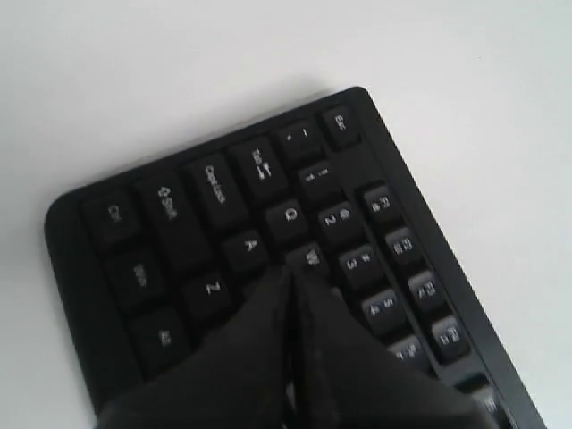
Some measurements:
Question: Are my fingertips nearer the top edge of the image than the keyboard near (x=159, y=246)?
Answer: no

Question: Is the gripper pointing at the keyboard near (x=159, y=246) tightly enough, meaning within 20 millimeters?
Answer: no

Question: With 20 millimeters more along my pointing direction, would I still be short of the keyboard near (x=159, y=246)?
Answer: yes

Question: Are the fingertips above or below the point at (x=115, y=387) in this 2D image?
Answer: above

